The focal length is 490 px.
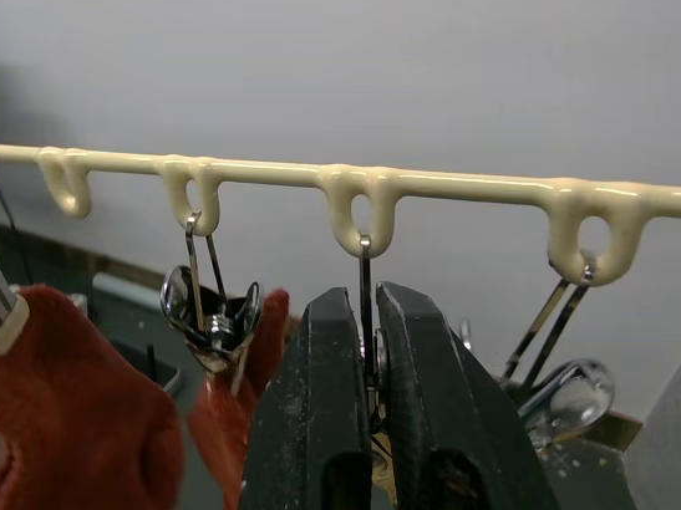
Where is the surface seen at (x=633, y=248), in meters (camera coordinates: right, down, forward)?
(0.062, -0.002, 0.105)

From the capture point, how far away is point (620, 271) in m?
0.11

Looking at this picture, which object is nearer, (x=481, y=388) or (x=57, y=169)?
(x=481, y=388)

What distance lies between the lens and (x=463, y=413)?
0.07m

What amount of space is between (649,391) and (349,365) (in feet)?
3.37

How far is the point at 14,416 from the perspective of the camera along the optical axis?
156 mm

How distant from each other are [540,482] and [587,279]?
0.07 metres

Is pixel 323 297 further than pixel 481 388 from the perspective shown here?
Yes

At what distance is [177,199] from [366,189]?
6.0 cm

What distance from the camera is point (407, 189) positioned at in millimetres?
108

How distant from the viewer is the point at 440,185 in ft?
0.35

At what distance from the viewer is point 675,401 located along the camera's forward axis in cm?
83.9

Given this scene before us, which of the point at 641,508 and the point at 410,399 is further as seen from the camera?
the point at 641,508

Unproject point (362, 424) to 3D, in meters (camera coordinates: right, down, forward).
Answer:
(0.003, 0.022, 0.064)

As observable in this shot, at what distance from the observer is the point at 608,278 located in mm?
113

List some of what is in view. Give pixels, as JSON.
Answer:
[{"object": "red socks", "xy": [62, 427]}, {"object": "metal clip", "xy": [362, 266]}]

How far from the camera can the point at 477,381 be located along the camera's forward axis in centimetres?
7.1

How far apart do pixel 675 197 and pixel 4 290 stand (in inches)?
7.49
